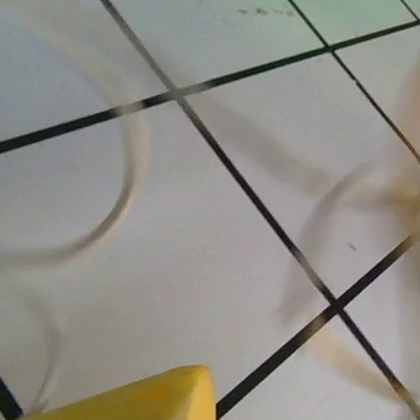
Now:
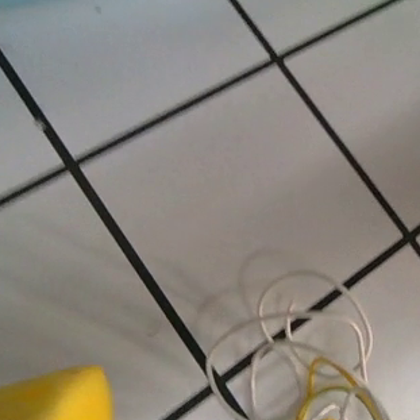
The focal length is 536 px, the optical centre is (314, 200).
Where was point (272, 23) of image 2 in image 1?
[169, 56]
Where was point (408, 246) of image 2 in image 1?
[336, 315]
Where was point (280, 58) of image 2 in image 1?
[179, 93]
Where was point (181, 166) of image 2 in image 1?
[46, 204]
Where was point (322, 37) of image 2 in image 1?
[226, 80]
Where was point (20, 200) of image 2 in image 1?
out of view
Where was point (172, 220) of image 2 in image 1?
[26, 276]
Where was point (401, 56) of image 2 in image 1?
[311, 111]
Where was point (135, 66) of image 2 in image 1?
out of view
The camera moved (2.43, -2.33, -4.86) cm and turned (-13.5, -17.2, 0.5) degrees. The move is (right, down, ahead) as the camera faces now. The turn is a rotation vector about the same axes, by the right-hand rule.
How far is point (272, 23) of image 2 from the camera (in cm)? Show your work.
Match in image 1: (169, 56)
Lens distortion: small
With the camera's turn undone = (169, 56) rotated by (13.5, 17.2, -0.5) degrees = (326, -83)
Parallax in y = -83 − 23 = -106 px
Pixels from centre = -83 − 200 = -283 px
Depth = (focal length × move down − pixels from centre × move ahead) ÷ parallax = (536 × (-2.33) − (-283) × (-4.86)) ÷ (-106) = (-1248.88 − 1375.38) ÷ (-106) = -2624.26 ÷ (-106) = 24.8 cm
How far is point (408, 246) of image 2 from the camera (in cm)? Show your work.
Match in image 1: (336, 315)
Lens distortion: small
With the camera's turn undone = (336, 315) rotated by (13.5, 17.2, -0.5) degrees = (503, 188)
Parallax in x = 503 − 408 = 95 px
Pixels from centre = 503 − 314 = 189 px
Depth = (focal length × move right − pixels from centre × move ahead) ÷ parallax = (536 × 2.43 − 189 × (-4.86)) ÷ 95 = (1302.48 − (-918.54)) ÷ 95 = 2221.02 ÷ 95 = 23.4 cm
